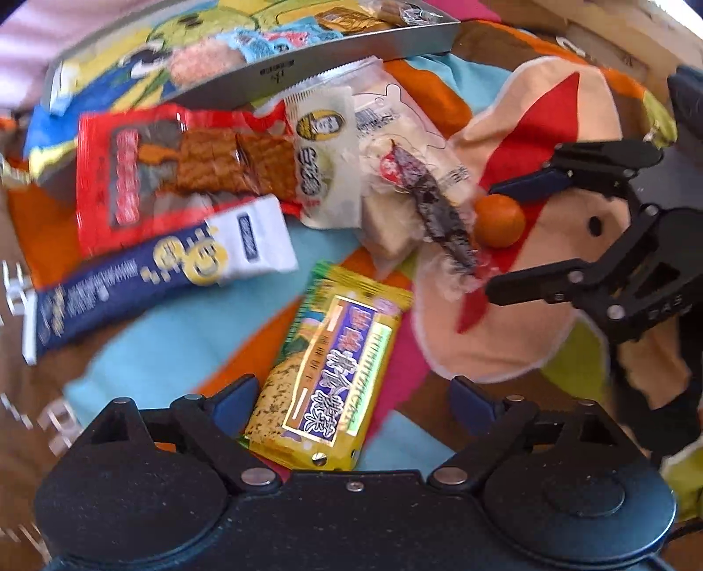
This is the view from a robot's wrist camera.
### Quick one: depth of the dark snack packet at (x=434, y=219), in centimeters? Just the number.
17.2

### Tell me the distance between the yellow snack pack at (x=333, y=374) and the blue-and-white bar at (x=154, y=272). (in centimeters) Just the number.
9.9

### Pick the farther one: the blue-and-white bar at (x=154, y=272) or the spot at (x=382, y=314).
spot at (x=382, y=314)

